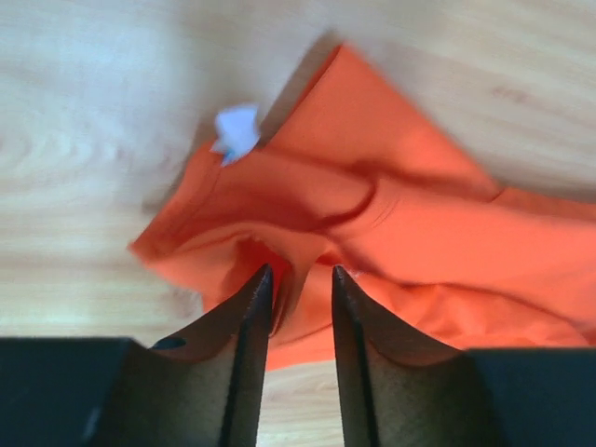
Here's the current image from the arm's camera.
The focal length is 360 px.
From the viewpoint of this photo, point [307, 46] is 15 centimetres away.
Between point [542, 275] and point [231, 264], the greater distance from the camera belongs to point [542, 275].
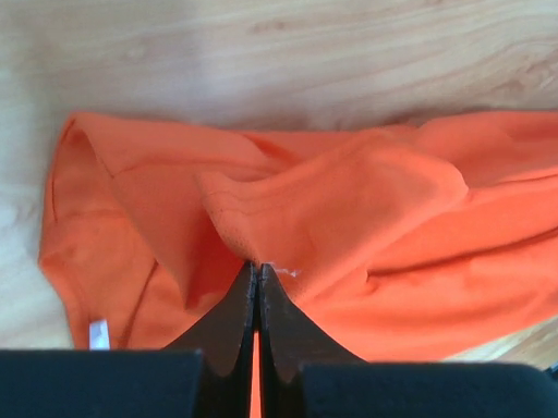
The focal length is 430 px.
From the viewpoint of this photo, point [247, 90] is 26 centimetres away.
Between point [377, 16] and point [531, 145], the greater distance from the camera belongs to point [531, 145].
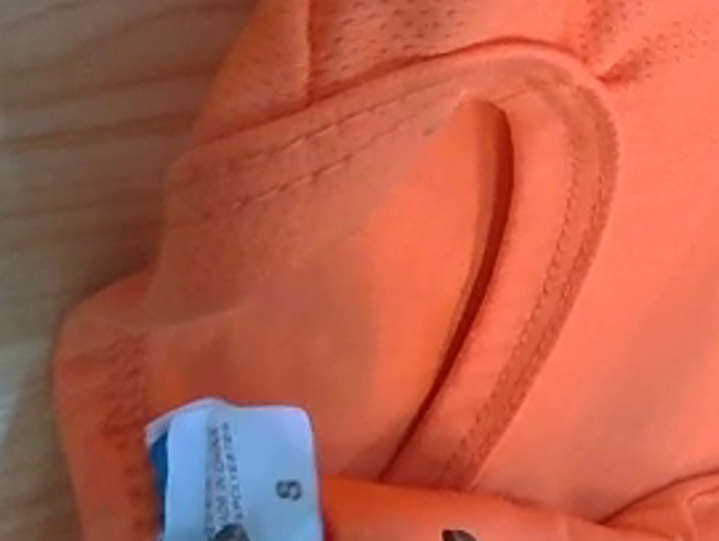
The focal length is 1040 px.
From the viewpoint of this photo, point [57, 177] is 12 centimetres away.
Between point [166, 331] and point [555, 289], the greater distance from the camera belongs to point [555, 289].
